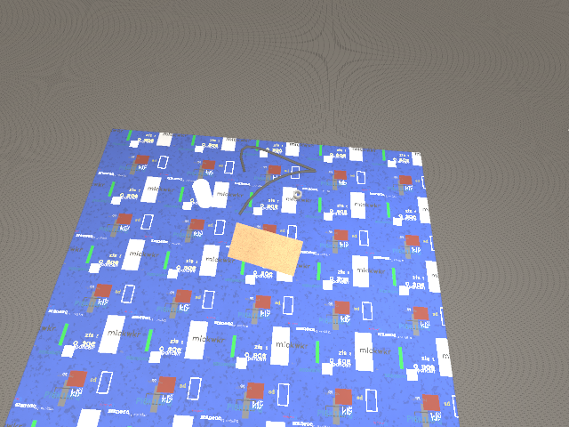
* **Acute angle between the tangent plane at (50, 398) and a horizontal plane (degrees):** 0 deg
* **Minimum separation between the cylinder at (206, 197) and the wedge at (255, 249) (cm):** 8.7 cm
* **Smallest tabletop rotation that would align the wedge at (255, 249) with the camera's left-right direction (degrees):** 16 deg
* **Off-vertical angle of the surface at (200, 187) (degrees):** 89 deg
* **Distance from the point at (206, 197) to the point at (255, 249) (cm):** 15.6 cm
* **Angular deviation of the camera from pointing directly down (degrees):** 27 deg
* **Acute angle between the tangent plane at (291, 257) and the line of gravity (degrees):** 60 deg
